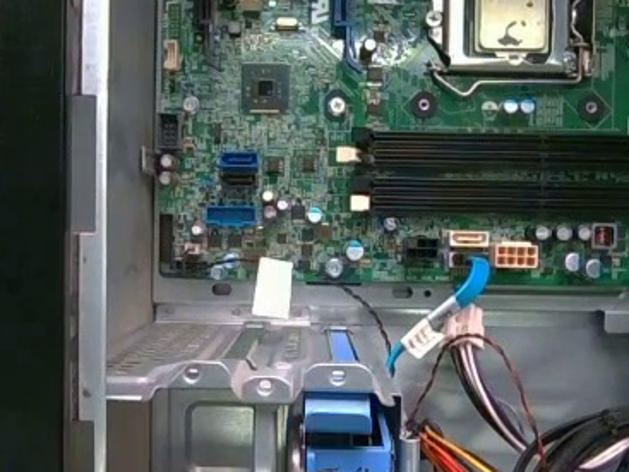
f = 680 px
How far off is the spot at (276, 299) from the disk near (343, 421)? I need it in centimetres. Leave out the unit.
9.6
Let me check the distance from the spot at (329, 263) to the spot at (467, 462). I need it in centimetres. Leave out the unit.
10.2
What distance separates the disk near (343, 421) from the camera? I need it in centimetres. Leave out the unit.
16.3
Compare the depth of the spot at (467, 462) and the spot at (436, 371); which is closer to the camera?
spot at (467, 462)
